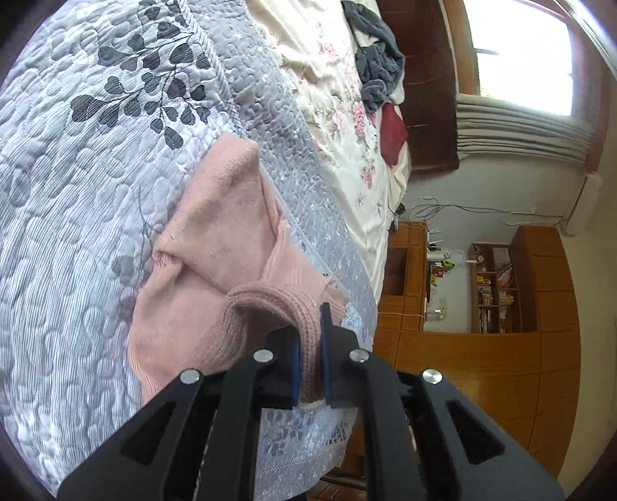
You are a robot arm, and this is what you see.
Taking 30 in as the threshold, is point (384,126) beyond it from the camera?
yes

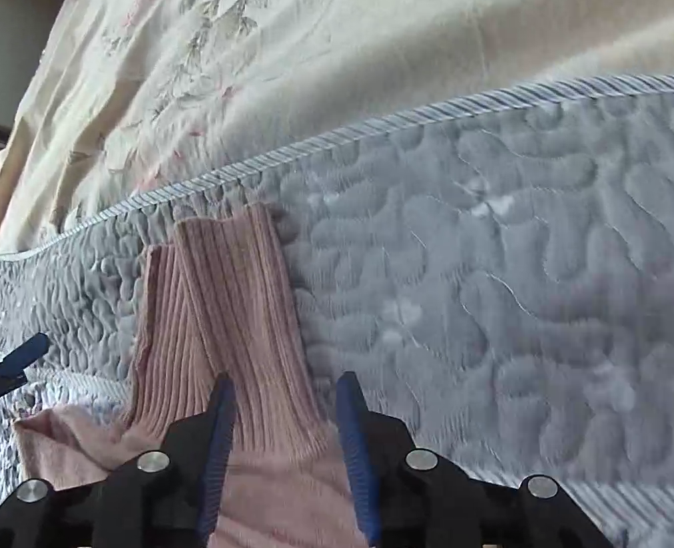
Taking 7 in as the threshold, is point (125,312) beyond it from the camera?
yes

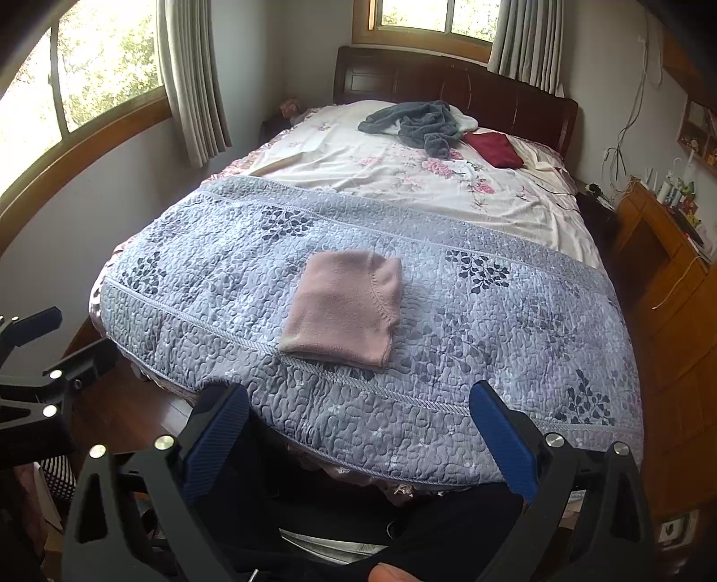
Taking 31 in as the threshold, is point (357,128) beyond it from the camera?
yes

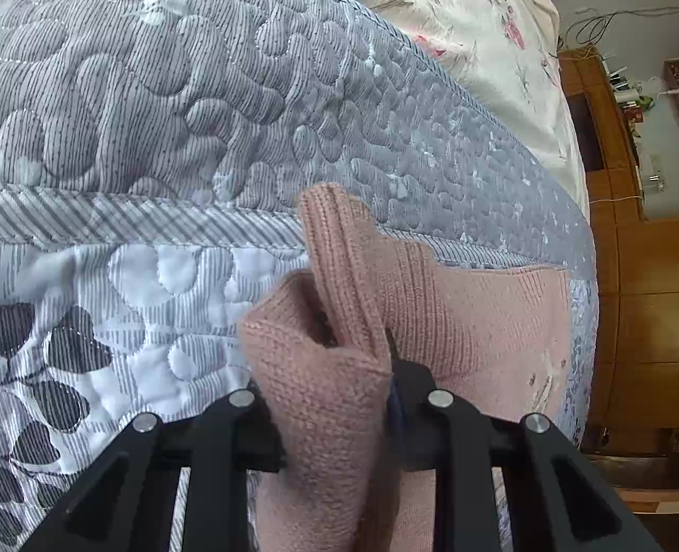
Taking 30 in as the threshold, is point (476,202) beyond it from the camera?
no

